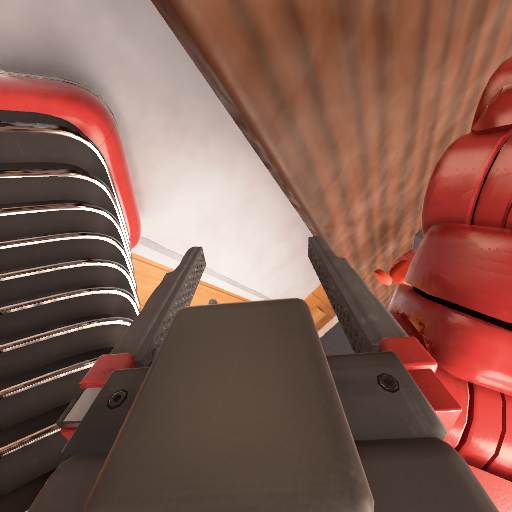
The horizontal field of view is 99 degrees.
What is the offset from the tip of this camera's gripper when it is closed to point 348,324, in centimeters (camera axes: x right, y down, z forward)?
(4.1, 3.4, -7.4)

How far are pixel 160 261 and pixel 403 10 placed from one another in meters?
1.193

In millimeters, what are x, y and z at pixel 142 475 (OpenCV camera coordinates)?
(-13, 25, 24)

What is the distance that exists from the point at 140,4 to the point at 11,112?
1.547 ft

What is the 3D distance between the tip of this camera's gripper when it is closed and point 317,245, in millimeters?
47

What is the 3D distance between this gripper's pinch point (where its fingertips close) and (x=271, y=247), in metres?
1.421

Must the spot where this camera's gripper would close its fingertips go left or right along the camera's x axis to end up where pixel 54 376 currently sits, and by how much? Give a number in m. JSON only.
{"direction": "left", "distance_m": 0.273}

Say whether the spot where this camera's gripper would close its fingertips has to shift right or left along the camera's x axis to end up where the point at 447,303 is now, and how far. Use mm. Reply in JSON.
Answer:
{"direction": "right", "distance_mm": 92}

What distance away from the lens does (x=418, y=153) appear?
15.33 inches

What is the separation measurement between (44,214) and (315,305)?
9.156 ft

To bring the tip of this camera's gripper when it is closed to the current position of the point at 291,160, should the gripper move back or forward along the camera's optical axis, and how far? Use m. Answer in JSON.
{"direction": "forward", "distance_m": 0.089}

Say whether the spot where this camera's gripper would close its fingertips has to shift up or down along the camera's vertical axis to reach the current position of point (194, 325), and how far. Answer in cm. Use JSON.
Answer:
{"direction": "down", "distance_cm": 1.8}

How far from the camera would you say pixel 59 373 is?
296 mm

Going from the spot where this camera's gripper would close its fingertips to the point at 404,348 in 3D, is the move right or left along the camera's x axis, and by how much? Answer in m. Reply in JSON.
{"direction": "right", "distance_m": 0.048}

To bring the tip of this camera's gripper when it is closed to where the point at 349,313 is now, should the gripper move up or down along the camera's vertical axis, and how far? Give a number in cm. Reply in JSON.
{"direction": "down", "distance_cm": 2.8}

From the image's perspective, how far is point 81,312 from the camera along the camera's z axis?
0.383 meters

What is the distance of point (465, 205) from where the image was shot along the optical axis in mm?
104

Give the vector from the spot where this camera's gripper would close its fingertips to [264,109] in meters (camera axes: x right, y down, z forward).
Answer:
(0.008, -0.135, 0.037)

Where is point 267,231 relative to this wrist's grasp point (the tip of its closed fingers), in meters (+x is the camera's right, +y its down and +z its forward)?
(0.078, -0.161, 1.287)

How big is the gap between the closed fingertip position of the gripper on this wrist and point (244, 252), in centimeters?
130.2
